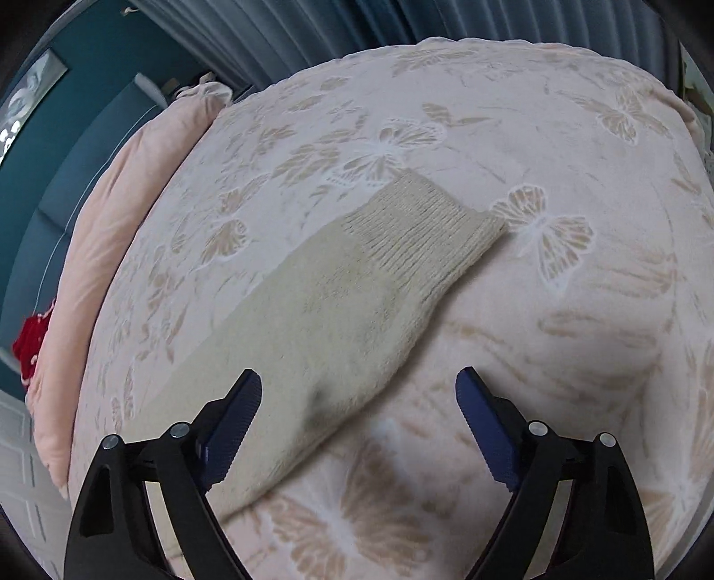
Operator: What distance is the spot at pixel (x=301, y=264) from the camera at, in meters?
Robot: The depth at the spot at pixel (x=301, y=264) is 0.182 m.
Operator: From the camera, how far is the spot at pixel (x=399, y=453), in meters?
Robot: The camera is separated from the spot at pixel (x=399, y=453) by 0.113 m.
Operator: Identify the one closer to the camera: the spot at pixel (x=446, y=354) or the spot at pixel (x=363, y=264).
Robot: For the spot at pixel (x=446, y=354) versus the spot at pixel (x=363, y=264), closer to the camera is the spot at pixel (x=446, y=354).
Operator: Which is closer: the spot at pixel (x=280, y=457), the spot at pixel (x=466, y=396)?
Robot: Of the spot at pixel (x=280, y=457) and the spot at pixel (x=466, y=396), the shallower in depth is the spot at pixel (x=466, y=396).
